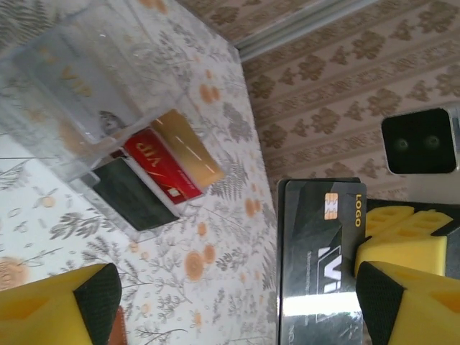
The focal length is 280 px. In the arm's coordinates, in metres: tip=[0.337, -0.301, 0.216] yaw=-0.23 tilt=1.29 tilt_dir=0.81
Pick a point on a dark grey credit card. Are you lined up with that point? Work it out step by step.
Dark grey credit card: at (316, 259)
Spot straight below the gripper: left of the image
Error right in the image ≈ 0.034 m
Error up in the image ≈ 0.010 m
Image right, in the arm's axes = (cos(yaw), sin(yaw)) = (cos(-0.23), sin(-0.23)) = (0.974, -0.228)
Image up, in the arm's axes = (-sin(yaw), cos(yaw)) = (0.228, 0.974)
Move = error right × image right + error up × image up = 0.034 × (0.974, -0.228) + 0.010 × (0.228, 0.974) = (0.035, 0.002) m
Goal = tip + move = (0.337, -0.301) + (0.035, 0.002) = (0.372, -0.299) m
Length of the move = √(0.035² + 0.002²) = 0.035 m
Lined up (within 0.02 m)? 0.035 ≥ 0.02, so no
